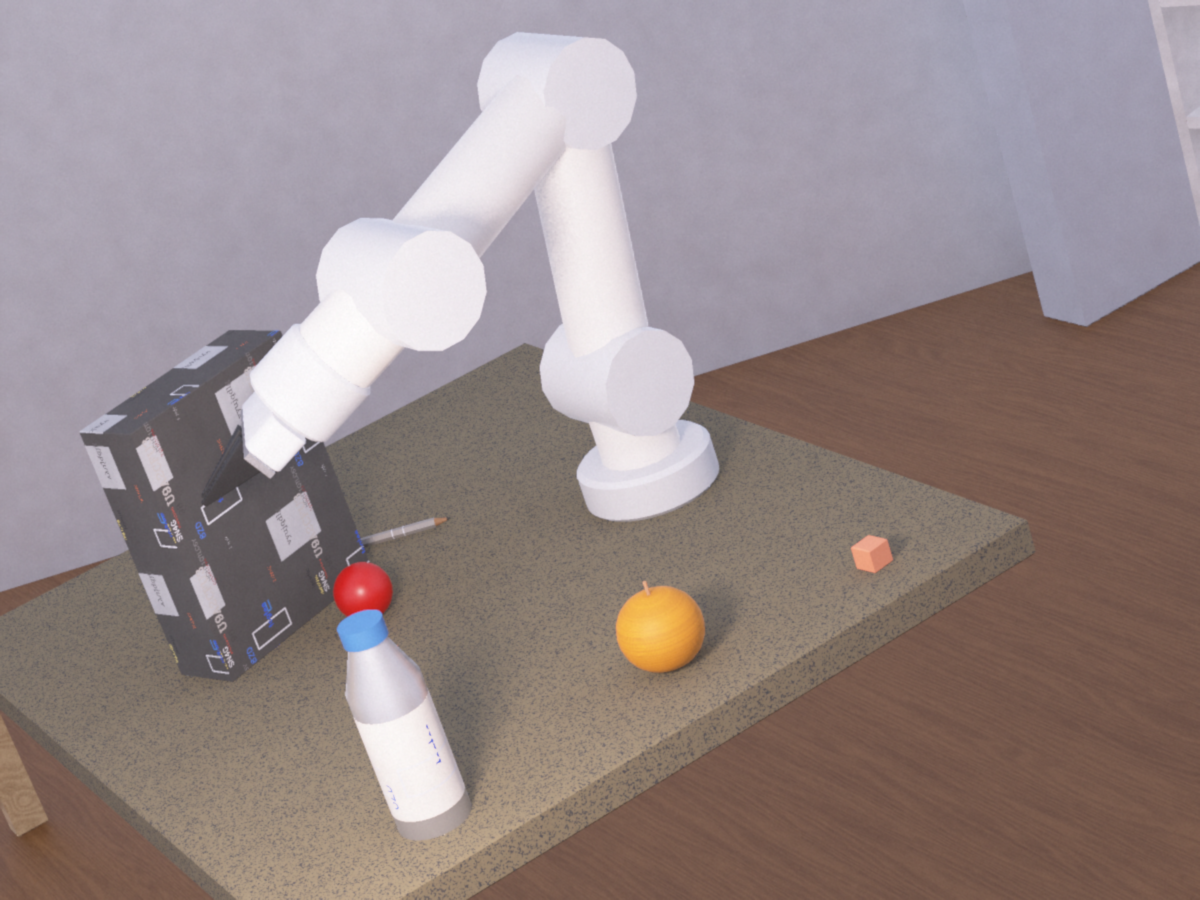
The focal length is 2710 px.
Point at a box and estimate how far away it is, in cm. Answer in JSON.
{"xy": [235, 545], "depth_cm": 205.2}
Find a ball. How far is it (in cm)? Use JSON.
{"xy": [362, 589], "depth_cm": 205.4}
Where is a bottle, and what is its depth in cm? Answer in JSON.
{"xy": [401, 731], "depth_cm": 172.6}
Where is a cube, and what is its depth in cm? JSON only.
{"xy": [872, 554], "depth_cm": 189.5}
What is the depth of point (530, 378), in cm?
243.2
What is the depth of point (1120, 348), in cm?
414.6
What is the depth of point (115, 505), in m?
2.031
